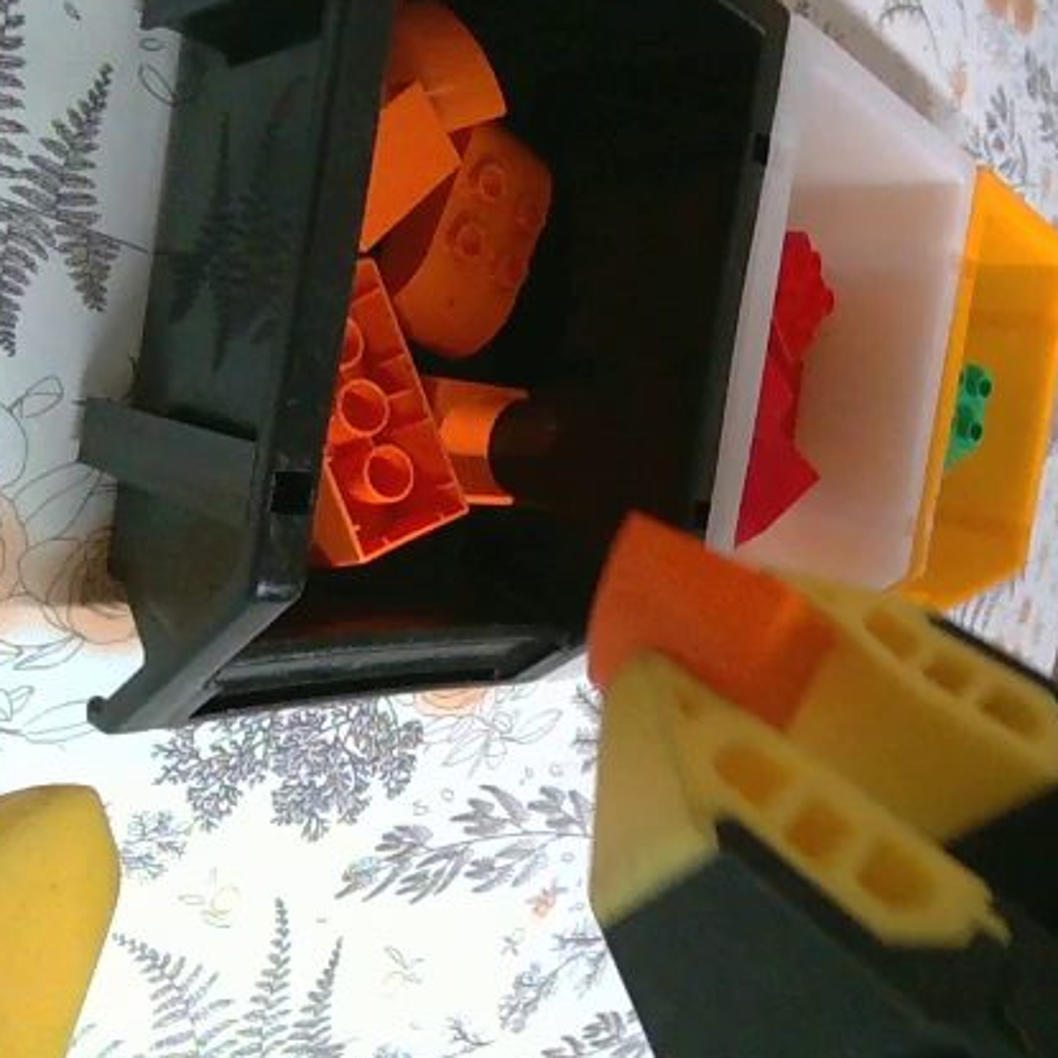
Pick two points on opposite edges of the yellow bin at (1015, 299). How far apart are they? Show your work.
Real size: about 16.8 cm
Edge pixels: (958, 603), (1031, 210)
Size in the image = sqrt((1031 - 958)^2 + (603 - 210)^2) = 400 px
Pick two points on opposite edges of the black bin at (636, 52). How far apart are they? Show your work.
Real size: about 12.9 cm
Edge pixels: (153, 263), (731, 345)
Size in the image = sqrt((731 - 153)^2 + (345 - 263)^2) = 584 px
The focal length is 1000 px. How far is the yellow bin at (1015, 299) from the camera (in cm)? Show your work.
Depth = focal length * real size / size in the image = 1000 * 16.8 / 400 = 42.0 cm
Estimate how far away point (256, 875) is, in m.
0.255
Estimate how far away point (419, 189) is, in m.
0.200
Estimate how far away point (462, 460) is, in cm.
26.9
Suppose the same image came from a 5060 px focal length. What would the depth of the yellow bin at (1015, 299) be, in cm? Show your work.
Depth = focal length * real size / size in the image = 5060 * 16.8 / 400 = 212.5 cm
